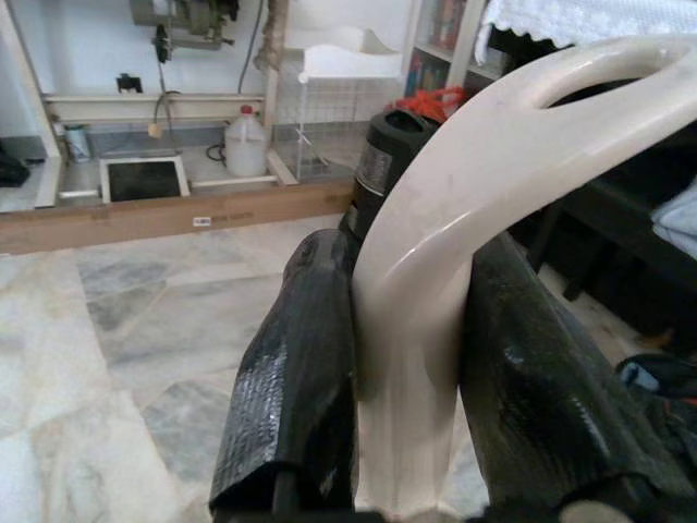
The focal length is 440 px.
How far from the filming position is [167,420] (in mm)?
819

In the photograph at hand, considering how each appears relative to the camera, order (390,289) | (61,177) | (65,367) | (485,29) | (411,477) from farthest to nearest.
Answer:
1. (61,177)
2. (485,29)
3. (65,367)
4. (411,477)
5. (390,289)

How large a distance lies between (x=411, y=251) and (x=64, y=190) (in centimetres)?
156.6

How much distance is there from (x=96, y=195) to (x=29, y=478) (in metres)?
0.843

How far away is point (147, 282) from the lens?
1.108 meters

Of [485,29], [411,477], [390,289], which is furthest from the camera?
[485,29]

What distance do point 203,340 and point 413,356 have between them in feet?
3.217

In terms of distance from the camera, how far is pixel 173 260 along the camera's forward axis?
1.191 meters

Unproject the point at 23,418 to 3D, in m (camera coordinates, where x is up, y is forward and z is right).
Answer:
(-0.305, 0.789, -0.592)

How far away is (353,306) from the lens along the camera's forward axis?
0.072 m

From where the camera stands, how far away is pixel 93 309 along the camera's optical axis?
1.009 m

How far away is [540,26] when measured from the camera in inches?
38.10

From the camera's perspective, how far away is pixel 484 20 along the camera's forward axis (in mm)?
1071

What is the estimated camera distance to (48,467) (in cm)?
72.8

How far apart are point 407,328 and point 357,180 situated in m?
1.178

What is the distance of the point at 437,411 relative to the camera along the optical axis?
0.272ft

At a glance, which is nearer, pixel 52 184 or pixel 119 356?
pixel 119 356

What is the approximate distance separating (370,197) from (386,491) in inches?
43.27

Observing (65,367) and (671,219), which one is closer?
(671,219)

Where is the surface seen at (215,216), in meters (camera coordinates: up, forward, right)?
(0.110, 1.313, -0.401)

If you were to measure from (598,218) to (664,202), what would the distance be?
0.370ft

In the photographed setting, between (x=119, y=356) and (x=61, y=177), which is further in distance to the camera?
(x=61, y=177)

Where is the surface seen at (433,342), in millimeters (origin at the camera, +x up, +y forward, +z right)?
(-15, 70, 14)
